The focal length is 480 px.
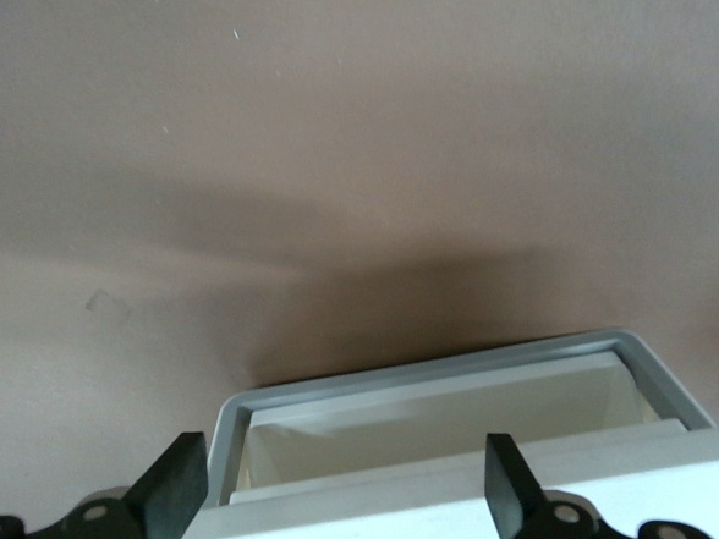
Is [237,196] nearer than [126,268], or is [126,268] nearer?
[237,196]

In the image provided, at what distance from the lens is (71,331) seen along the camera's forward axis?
30.9 centimetres

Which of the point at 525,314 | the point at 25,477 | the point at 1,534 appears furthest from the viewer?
the point at 25,477

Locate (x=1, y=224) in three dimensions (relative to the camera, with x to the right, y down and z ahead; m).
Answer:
(-0.198, -0.025, 0.268)

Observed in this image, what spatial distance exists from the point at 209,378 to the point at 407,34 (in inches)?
9.92

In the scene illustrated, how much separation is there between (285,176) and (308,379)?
15.1cm

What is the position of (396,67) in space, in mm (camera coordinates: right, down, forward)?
(18, -96, 228)

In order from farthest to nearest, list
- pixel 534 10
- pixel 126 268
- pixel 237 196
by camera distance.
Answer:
pixel 126 268
pixel 237 196
pixel 534 10

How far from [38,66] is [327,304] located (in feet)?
0.622

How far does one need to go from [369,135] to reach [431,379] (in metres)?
0.165

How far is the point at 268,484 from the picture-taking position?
325 millimetres

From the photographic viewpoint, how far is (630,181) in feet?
0.857

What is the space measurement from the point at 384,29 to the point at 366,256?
121mm

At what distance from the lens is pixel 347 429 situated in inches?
12.68

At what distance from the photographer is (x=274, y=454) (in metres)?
0.328

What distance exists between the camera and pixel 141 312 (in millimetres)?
302

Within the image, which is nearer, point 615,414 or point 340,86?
point 340,86

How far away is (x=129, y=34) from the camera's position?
0.219 meters

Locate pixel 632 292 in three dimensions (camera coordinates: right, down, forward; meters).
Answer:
(0.179, 0.015, 0.302)

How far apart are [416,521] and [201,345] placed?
18.3cm

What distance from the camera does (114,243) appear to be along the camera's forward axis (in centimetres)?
27.6

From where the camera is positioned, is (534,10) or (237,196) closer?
(534,10)

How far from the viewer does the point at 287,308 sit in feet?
0.995
